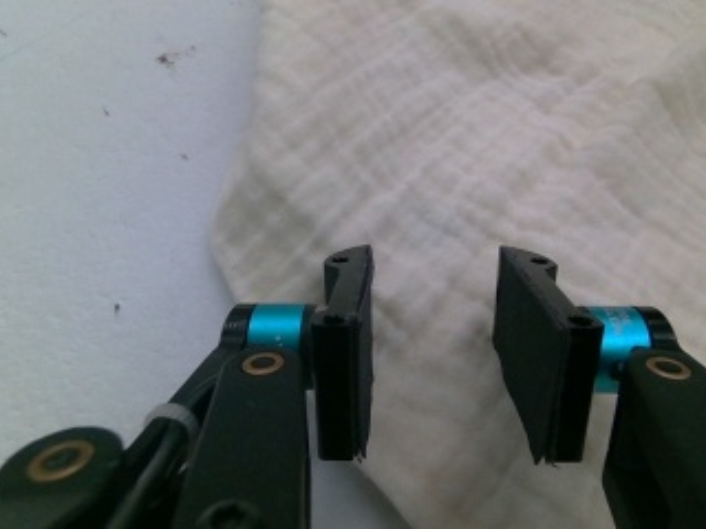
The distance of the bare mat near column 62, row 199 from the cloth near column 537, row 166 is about 13.0 centimetres.
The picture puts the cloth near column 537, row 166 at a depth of 12.6 centimetres.
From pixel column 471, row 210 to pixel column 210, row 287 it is 6.6 centimetres.
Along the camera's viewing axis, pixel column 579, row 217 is 11.5 centimetres out.
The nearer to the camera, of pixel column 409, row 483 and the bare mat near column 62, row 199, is pixel column 409, row 483.
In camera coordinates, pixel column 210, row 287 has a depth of 12.0 centimetres.
